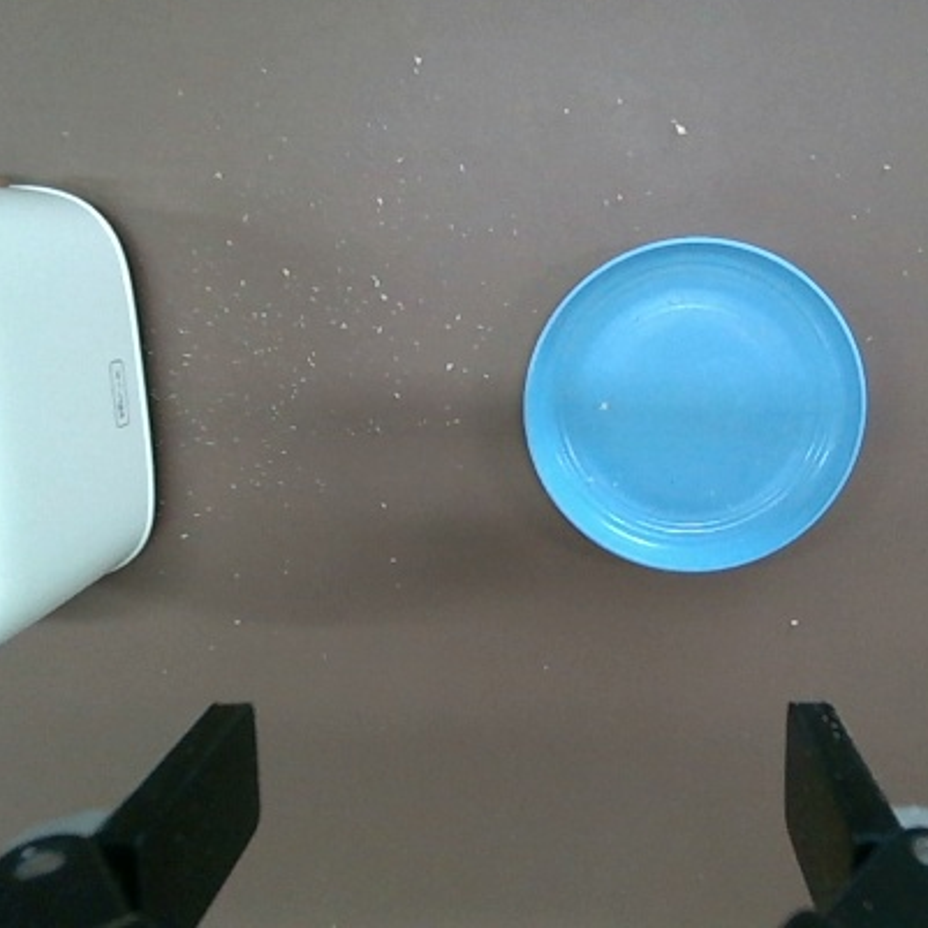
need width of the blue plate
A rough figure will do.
20 centimeters
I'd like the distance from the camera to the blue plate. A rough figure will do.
54 centimeters
